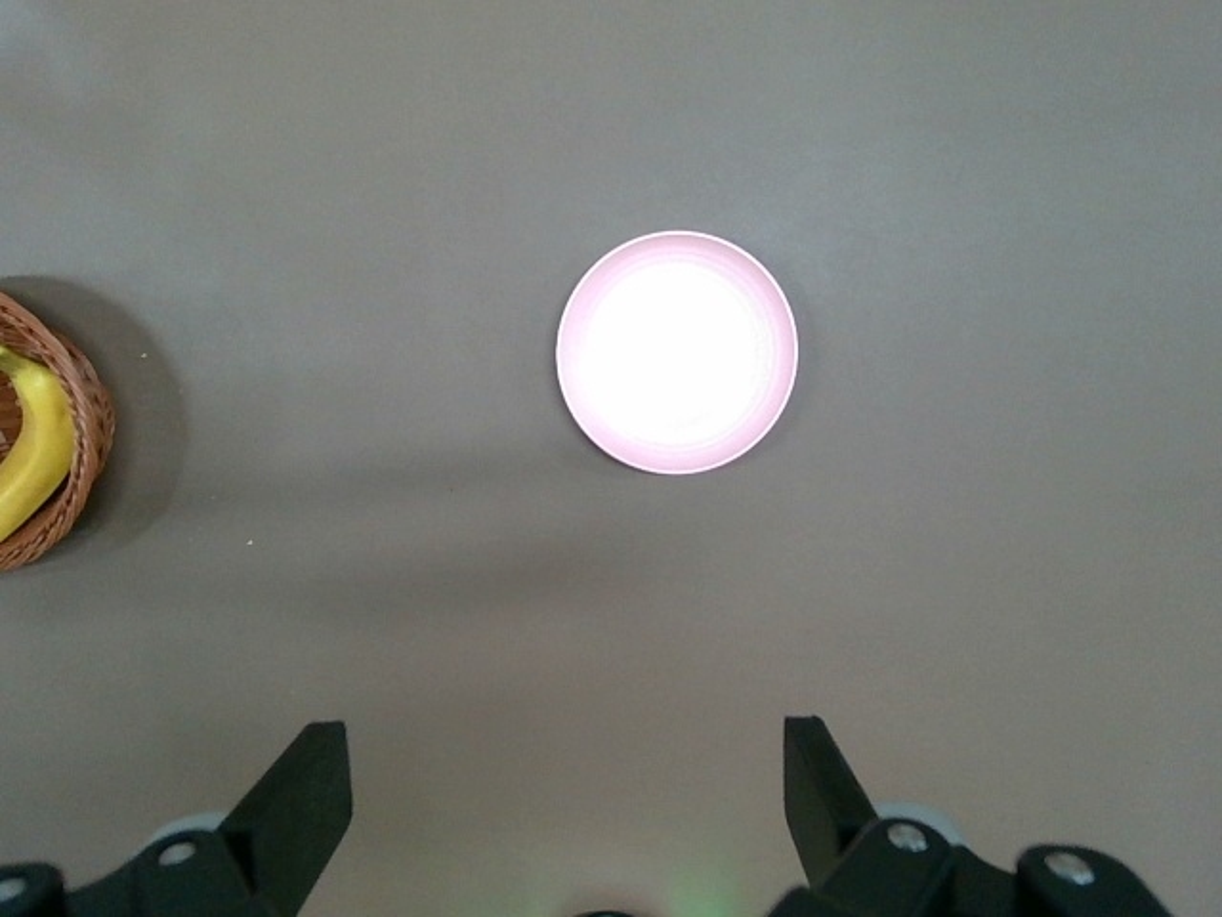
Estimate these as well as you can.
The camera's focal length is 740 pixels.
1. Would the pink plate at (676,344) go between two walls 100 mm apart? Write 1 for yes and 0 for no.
0
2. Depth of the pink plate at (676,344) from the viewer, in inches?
Roughly 24 in.
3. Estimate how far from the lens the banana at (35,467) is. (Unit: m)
Roughly 0.60 m.
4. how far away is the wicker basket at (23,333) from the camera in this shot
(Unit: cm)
Roughly 56 cm.
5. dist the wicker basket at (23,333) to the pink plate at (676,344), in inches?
Roughly 20 in.
